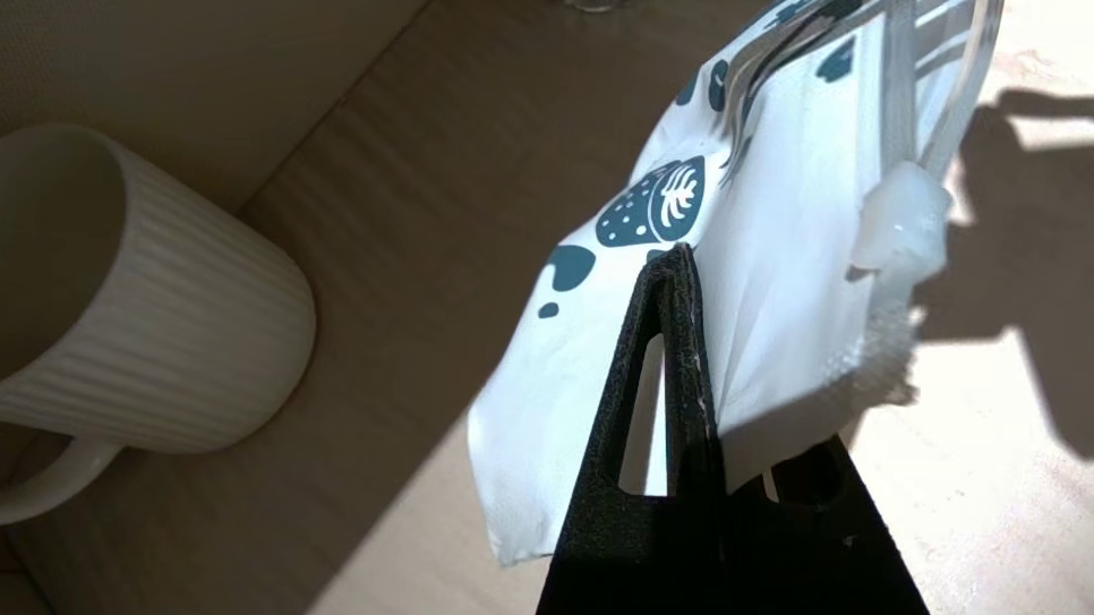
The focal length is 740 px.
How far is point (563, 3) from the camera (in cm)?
33.3
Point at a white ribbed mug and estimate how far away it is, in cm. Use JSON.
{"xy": [110, 312], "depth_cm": 20.9}
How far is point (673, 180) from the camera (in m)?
0.138
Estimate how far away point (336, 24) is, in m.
0.322
